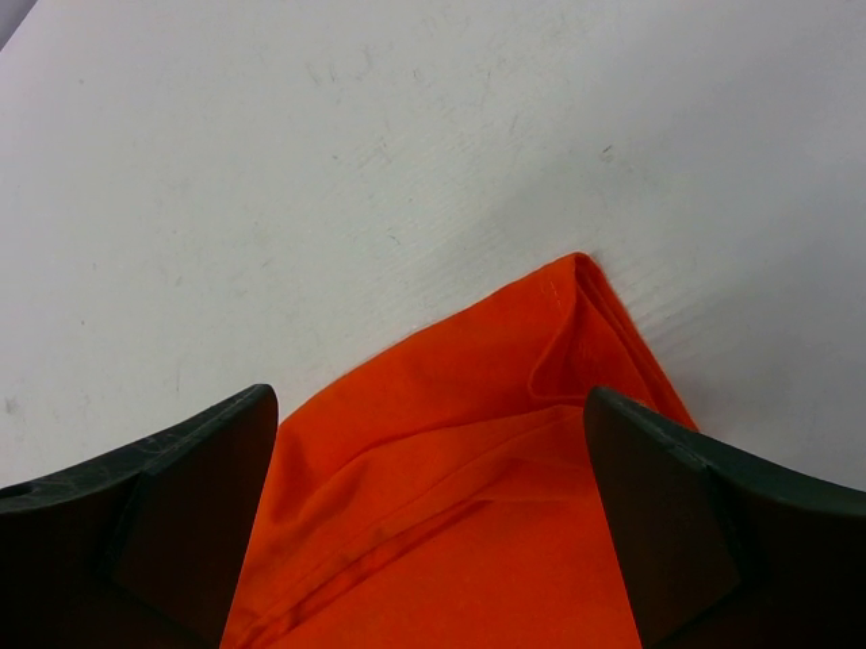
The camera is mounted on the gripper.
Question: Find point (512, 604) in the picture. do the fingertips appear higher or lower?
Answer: higher

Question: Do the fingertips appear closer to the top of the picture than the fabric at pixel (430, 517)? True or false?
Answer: true

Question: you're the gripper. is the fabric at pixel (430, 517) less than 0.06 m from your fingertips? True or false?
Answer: false

